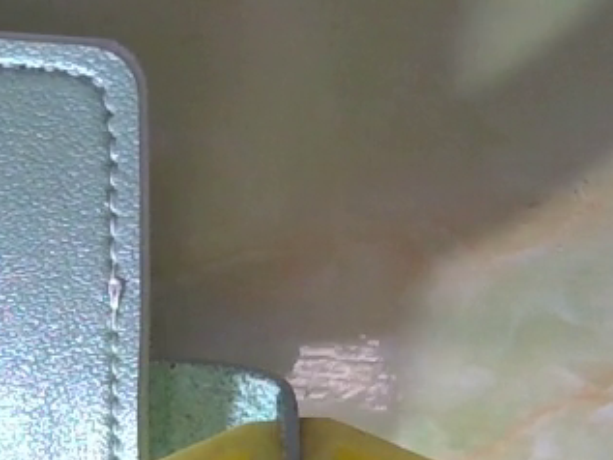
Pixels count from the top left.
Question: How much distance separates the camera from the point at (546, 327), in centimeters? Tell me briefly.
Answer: From where the picture was taken, the point at (546, 327) is about 11.0 centimeters away.

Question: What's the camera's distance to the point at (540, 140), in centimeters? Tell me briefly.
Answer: The camera sees the point at (540, 140) at a depth of 9.9 centimeters.

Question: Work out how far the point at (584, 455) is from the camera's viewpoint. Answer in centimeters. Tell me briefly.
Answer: Relative to the camera, the point at (584, 455) sits at a depth of 11.9 centimeters.

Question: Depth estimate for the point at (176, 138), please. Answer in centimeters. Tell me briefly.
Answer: In camera coordinates, the point at (176, 138) has a depth of 9.9 centimeters.

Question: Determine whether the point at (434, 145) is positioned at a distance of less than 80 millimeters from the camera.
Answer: no

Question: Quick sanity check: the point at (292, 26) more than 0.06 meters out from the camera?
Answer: yes

